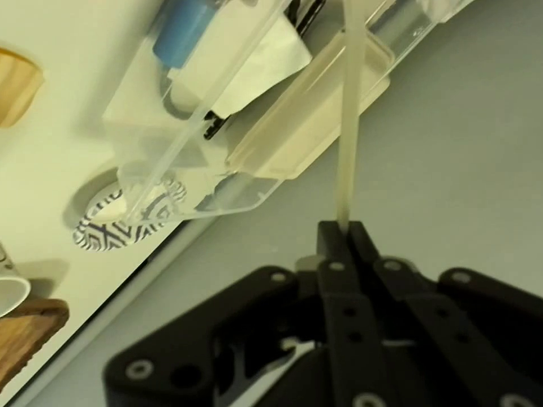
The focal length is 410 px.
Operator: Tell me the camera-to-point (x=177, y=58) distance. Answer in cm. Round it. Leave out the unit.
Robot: 35
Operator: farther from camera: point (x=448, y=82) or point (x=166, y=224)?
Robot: point (x=166, y=224)
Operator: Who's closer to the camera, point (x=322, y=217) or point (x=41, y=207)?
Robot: point (x=41, y=207)
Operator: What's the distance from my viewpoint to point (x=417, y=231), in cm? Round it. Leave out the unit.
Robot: 57
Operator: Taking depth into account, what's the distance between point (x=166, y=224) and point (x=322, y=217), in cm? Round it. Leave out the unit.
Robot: 25
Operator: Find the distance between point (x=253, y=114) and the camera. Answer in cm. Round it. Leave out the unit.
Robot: 50
